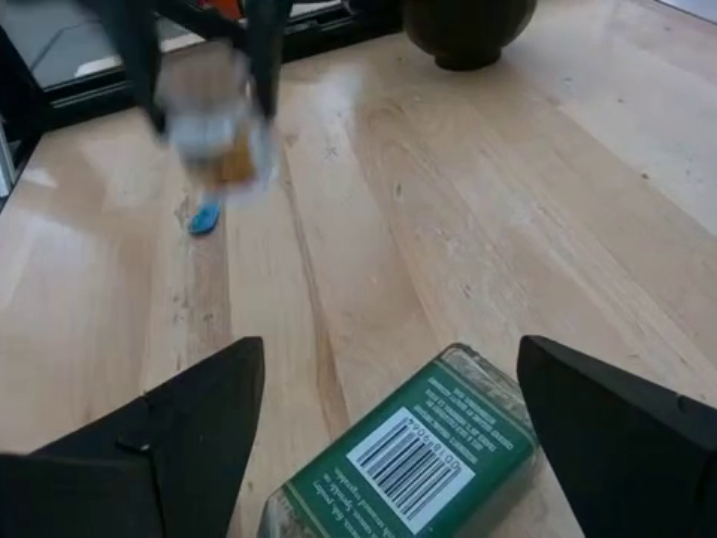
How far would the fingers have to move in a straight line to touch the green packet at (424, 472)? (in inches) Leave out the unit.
1.8
